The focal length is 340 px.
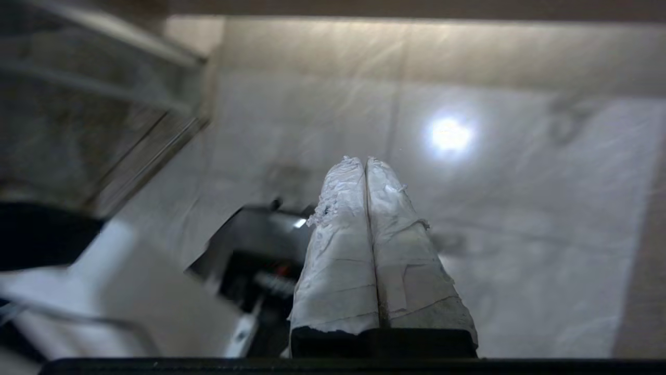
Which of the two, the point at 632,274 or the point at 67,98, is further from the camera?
the point at 67,98

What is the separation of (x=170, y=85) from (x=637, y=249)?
1289 mm

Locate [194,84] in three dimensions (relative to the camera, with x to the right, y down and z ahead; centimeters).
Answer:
(-42.4, -31.8, 102.0)

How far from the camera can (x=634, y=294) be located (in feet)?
2.28

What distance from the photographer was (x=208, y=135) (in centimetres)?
104.3

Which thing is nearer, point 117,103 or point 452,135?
point 452,135

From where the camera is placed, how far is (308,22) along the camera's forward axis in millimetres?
925

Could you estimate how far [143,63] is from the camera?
3.576 ft

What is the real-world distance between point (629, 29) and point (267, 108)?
34.03 inches

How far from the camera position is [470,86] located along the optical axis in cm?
79.7

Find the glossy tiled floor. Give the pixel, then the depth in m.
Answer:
(520,234), 0.773 m

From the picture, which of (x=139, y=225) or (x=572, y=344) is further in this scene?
(x=139, y=225)

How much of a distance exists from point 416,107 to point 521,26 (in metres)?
0.29

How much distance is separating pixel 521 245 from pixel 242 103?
0.83 metres

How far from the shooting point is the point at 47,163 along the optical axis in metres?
1.25

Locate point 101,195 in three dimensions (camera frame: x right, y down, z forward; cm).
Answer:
(-81.0, 2.2, 116.3)

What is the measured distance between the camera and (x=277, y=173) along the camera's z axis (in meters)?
0.97

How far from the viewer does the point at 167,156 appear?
107.6cm
